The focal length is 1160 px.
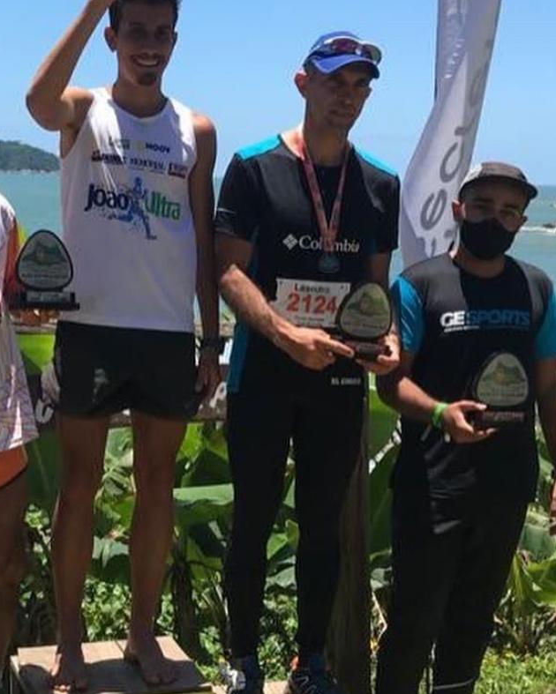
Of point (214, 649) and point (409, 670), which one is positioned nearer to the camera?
point (409, 670)

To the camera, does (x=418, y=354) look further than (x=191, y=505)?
No

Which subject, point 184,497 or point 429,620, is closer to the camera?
point 429,620

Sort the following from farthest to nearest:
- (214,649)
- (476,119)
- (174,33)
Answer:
(214,649), (476,119), (174,33)

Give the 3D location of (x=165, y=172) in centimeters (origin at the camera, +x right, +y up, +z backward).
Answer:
(-33, 51, -341)

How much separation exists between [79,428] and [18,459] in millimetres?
207

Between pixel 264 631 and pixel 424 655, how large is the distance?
2401 millimetres

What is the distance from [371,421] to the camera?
5.79 m

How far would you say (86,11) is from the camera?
10.3 ft

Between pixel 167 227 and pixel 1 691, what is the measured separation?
151 cm

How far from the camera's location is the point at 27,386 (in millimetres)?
3459

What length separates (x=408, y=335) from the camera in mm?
3696

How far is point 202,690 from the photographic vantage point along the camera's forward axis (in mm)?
3480

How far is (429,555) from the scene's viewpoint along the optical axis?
3699mm

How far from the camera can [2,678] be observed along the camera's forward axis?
3.52 metres

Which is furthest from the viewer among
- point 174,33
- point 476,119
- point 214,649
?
point 214,649

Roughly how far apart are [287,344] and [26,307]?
749 mm

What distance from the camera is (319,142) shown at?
3580 millimetres

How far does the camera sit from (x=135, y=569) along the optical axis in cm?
363

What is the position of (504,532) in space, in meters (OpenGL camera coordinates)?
(0.70, -0.58, -3.74)

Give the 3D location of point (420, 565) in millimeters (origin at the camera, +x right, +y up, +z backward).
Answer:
(442, -688, -3709)

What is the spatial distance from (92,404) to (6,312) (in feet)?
1.19

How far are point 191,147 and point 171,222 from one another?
25 cm
